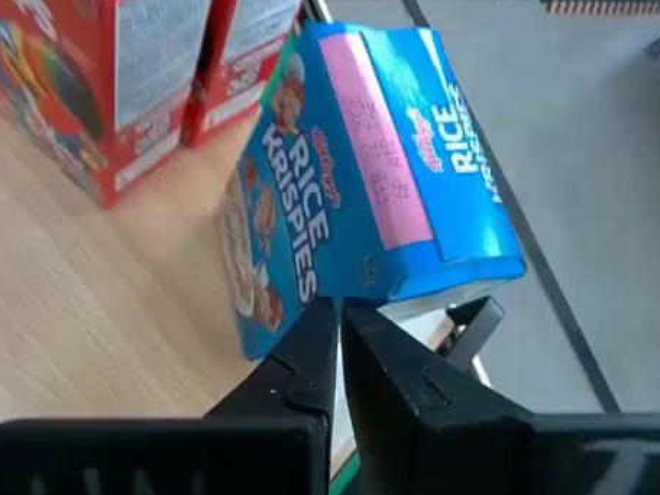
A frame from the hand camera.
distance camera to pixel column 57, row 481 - 35 millimetres
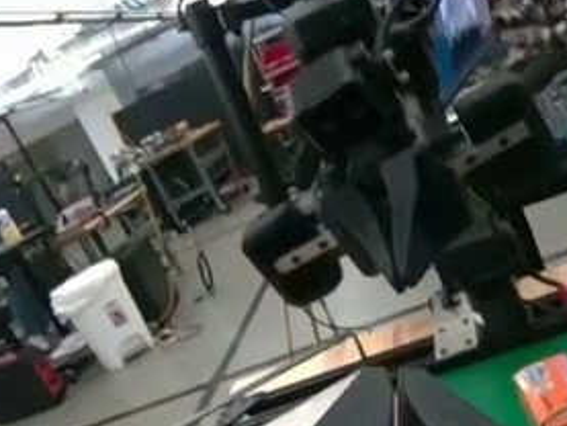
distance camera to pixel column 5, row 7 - 4852 millimetres
